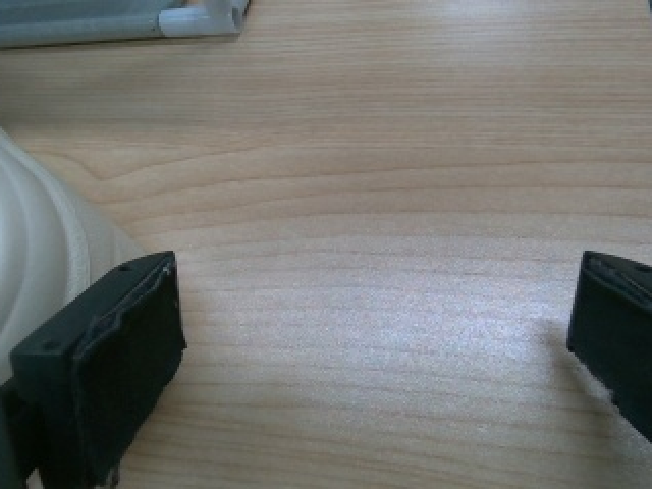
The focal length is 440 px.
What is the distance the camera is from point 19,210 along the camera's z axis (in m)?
0.097

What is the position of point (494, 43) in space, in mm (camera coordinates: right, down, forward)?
(62, -74, 160)

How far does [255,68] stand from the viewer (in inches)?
7.11

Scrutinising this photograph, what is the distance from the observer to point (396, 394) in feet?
0.366

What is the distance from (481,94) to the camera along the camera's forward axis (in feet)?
0.494

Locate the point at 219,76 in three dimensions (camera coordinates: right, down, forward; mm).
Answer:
(-44, -69, 183)

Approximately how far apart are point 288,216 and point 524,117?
84 mm

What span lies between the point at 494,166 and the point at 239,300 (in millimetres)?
88

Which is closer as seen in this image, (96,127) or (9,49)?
(96,127)

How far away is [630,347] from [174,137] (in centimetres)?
15.8

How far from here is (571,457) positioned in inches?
3.85

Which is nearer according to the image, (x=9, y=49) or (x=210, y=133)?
(x=210, y=133)

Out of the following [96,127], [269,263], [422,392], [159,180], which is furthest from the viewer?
[96,127]

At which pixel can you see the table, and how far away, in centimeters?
[414,153], 14.5 centimeters

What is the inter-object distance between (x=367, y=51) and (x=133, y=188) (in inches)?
4.05

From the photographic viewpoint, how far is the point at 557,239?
0.399 ft

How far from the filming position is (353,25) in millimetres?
181

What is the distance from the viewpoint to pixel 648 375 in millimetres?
67
